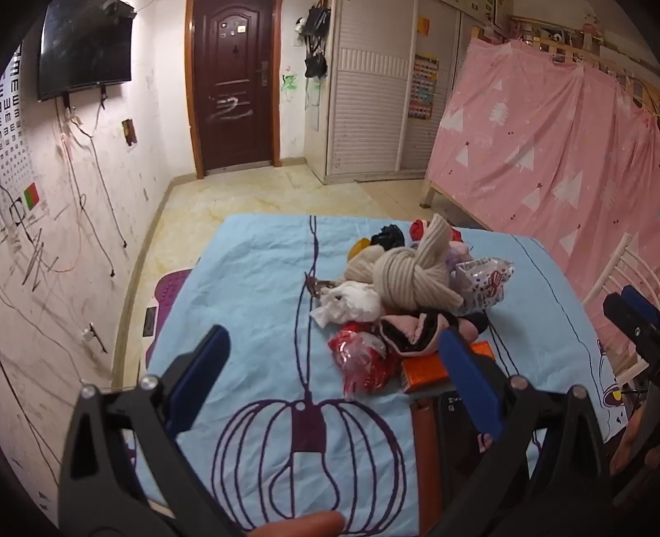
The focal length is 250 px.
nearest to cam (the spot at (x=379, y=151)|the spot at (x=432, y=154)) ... The spot at (x=432, y=154)
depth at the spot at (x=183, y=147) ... 6.6 feet
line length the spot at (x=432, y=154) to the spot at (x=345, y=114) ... 2.5 feet
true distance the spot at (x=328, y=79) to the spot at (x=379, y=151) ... 2.8 feet
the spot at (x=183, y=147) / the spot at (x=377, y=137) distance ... 6.2 feet
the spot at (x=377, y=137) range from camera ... 6.8 feet
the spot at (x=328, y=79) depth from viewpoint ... 5.2 feet
